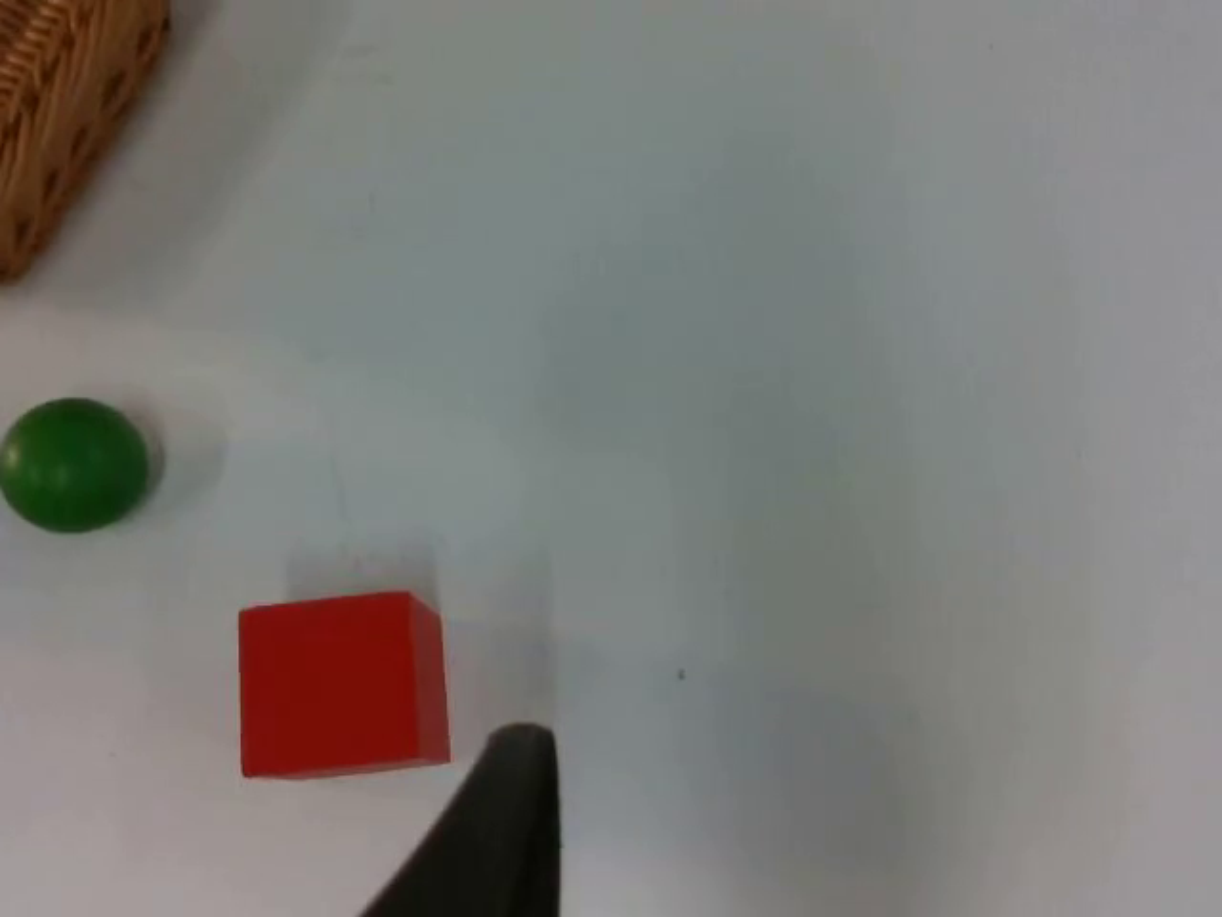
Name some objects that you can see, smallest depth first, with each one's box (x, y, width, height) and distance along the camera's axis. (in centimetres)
1. red cube: [239, 592, 212, 186]; 32.9 cm
2. green ball: [0, 397, 151, 136]; 36.6 cm

